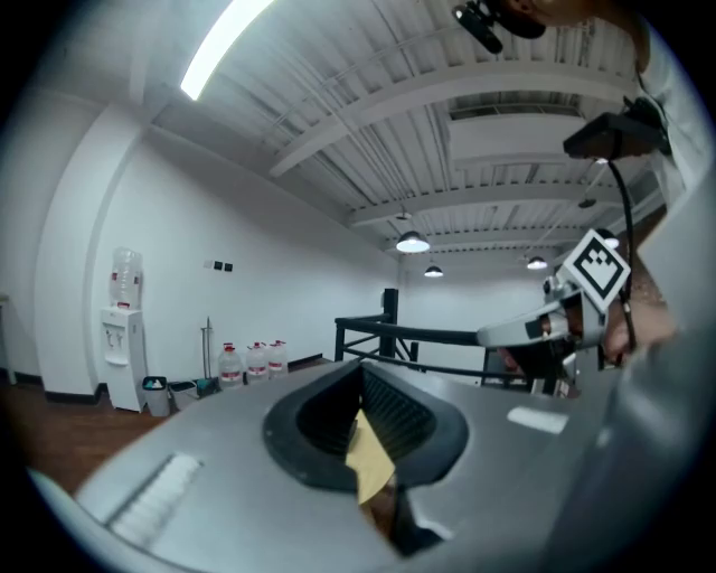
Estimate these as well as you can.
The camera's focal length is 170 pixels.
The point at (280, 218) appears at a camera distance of 2.1 meters.
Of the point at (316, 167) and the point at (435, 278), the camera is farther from the point at (435, 278).
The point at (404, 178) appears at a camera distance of 2.2 meters.
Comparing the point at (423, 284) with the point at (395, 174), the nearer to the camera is the point at (395, 174).
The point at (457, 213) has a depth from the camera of 3.0 meters.
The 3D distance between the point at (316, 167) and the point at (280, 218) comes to 0.9 meters.
